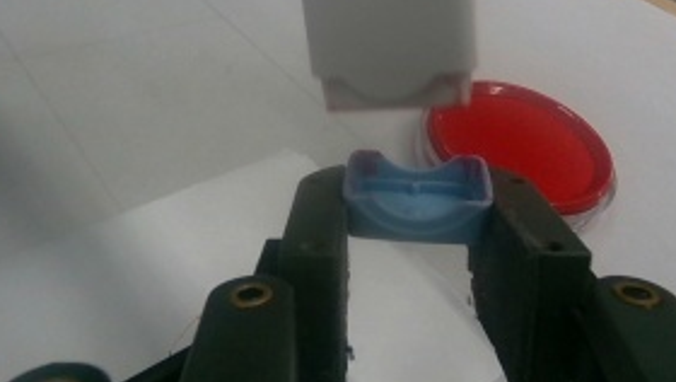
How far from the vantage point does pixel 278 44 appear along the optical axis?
0.249 m

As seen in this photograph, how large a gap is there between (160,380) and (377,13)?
0.055 m

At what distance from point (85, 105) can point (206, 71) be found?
0.050 meters

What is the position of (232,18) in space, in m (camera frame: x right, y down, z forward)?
(-0.052, -0.085, 0.260)

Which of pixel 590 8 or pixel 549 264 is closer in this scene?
pixel 549 264

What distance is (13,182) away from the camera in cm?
16.9

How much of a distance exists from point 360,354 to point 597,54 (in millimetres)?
246

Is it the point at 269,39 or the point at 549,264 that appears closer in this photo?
the point at 549,264

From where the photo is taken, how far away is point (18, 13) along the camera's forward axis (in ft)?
0.768

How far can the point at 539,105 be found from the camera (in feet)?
0.727

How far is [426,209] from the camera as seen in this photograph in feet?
0.262

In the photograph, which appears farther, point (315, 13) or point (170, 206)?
point (170, 206)

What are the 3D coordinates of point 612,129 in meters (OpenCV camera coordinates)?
(0.132, -0.030, 0.246)

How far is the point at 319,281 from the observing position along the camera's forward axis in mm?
69

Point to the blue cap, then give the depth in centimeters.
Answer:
(416, 201), 8.1 centimeters

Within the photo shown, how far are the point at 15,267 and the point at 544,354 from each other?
0.460ft

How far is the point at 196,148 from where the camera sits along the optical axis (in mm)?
192

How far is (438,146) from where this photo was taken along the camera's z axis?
0.195 meters
